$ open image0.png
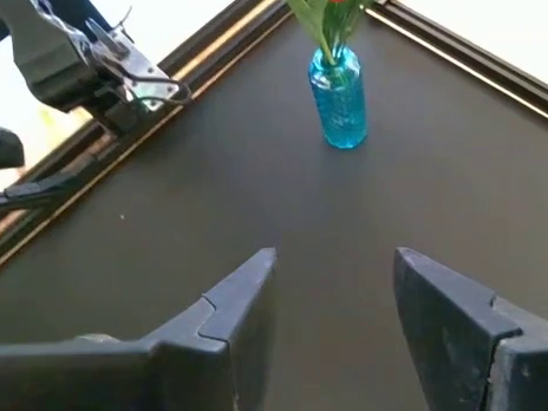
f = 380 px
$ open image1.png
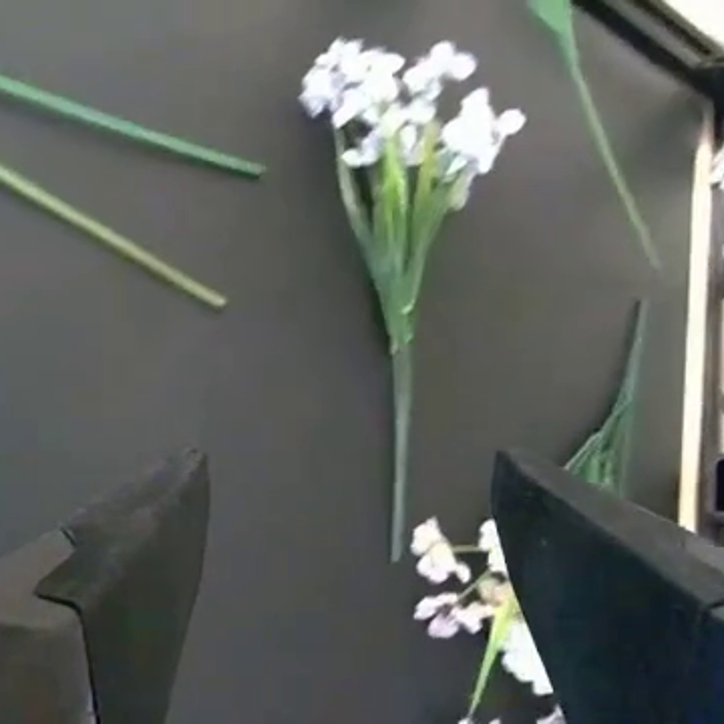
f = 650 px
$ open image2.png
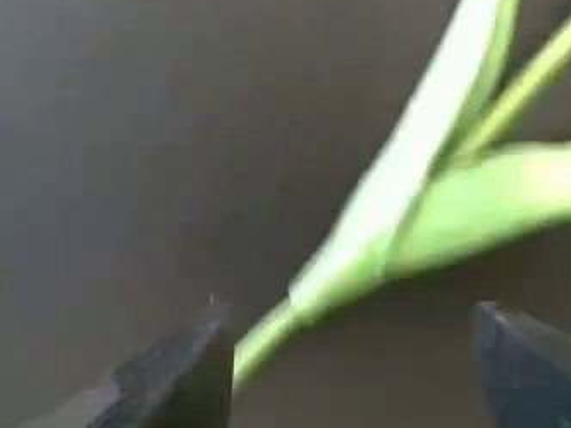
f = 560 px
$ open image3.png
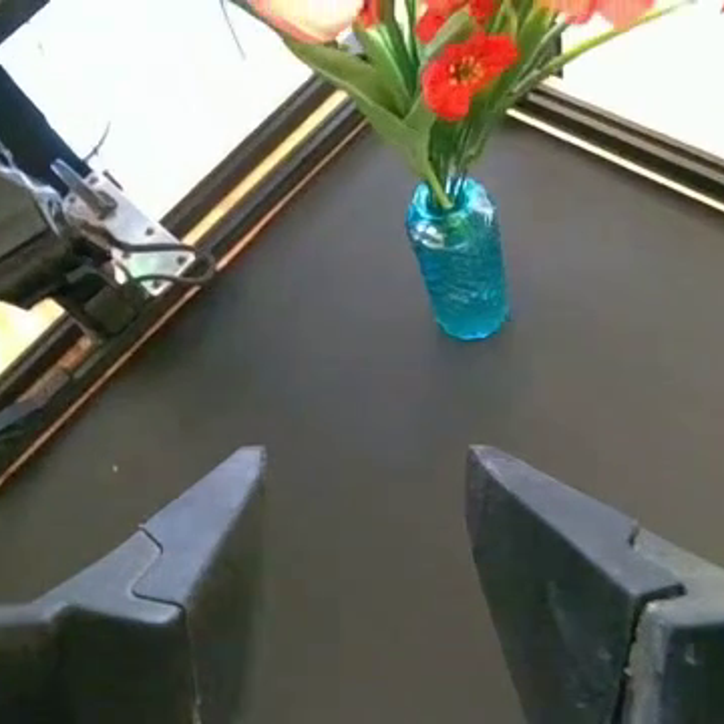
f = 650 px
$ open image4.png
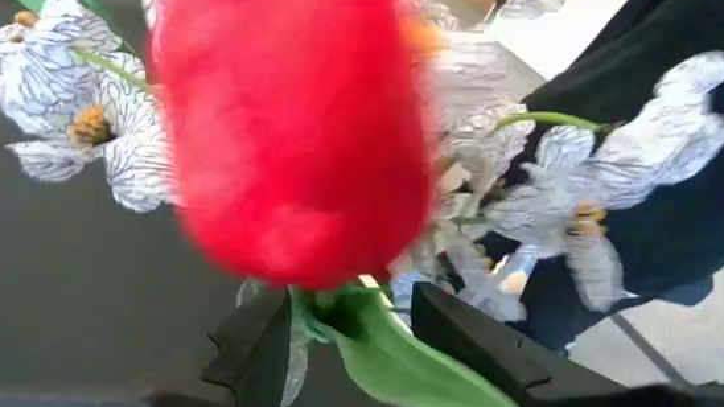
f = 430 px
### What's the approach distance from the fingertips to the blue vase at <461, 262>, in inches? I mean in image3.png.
Close to 12 in.

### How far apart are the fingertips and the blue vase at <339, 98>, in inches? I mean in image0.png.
12 in from the fingertips.

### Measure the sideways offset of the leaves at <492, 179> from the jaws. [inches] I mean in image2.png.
Just about 1 in right.

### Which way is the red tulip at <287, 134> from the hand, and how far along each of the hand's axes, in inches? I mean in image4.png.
Roughly 1 in left, 2 in up and 1 in back.

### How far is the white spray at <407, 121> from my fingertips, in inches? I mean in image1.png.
roughly 14 in

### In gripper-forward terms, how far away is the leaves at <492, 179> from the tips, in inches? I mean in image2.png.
Something like 1 in.

